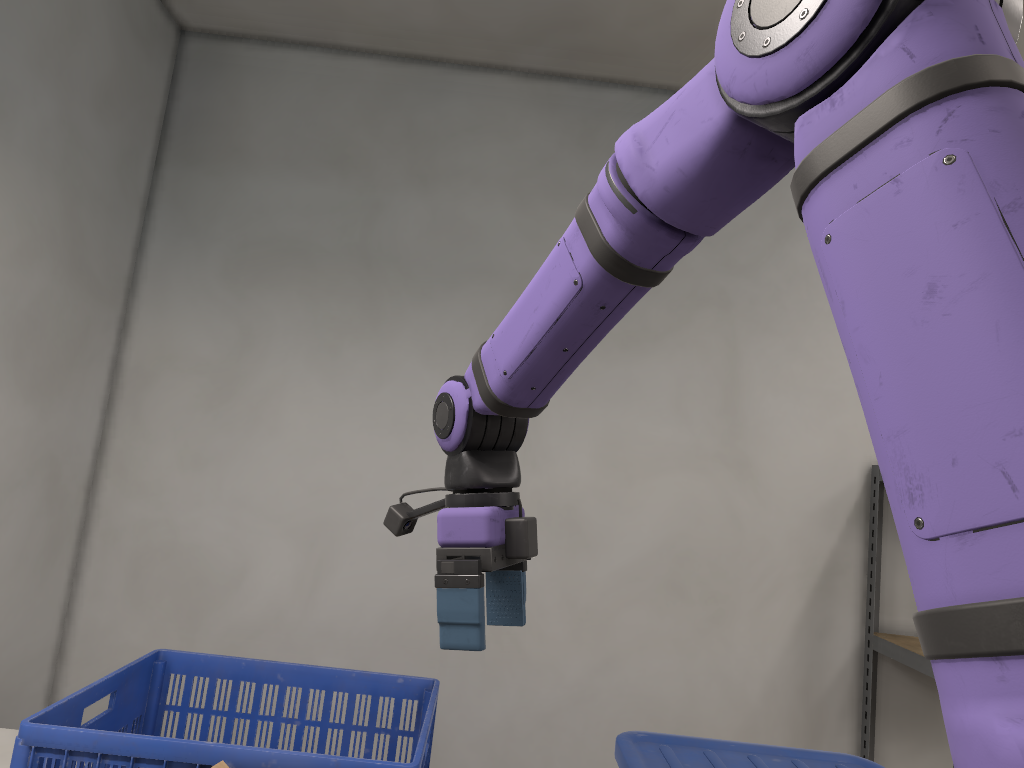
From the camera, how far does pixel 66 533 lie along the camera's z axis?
1.75m

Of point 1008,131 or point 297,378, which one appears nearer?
point 1008,131

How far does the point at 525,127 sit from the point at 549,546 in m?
1.27

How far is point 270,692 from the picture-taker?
1.78 metres

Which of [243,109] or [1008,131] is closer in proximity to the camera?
[1008,131]

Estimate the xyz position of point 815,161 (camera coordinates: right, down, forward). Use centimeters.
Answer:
(13.2, -9.7, 28.2)

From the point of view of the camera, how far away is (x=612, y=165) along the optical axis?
42.7cm

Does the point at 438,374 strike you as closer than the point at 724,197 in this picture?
No

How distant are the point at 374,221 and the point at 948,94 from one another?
185.4 centimetres

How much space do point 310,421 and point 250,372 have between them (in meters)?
0.23

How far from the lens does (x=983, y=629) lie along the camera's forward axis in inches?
7.80

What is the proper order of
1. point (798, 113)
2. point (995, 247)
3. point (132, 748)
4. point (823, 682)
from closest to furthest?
point (995, 247), point (798, 113), point (132, 748), point (823, 682)

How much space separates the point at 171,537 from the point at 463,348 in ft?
3.21

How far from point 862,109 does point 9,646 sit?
6.710 feet

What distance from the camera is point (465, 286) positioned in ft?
6.38

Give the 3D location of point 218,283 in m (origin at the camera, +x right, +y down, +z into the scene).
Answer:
(-0.868, -0.297, 1.924)

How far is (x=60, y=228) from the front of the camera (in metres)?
1.60

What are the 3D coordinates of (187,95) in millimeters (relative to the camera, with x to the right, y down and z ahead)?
(-996, -886, 1998)

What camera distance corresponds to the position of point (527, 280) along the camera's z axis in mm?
1952

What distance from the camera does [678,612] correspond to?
183.9cm

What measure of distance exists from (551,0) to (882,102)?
1.72 m

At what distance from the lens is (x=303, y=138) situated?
6.530 feet

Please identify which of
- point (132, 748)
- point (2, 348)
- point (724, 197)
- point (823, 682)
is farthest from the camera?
point (823, 682)
